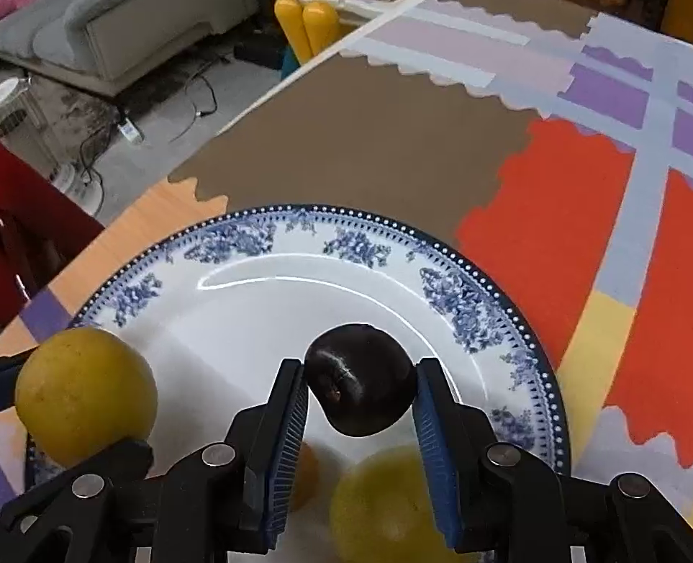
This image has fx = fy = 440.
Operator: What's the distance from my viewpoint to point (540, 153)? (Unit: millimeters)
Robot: Approx. 236 mm
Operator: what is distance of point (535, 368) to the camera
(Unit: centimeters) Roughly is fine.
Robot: Approx. 15 cm
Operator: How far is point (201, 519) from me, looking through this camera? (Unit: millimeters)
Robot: Approx. 64 mm
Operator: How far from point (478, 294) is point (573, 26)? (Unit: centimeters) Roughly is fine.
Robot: Approx. 34 cm
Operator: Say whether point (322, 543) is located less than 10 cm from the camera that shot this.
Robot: Nope
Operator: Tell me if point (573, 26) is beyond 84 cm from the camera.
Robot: Nope
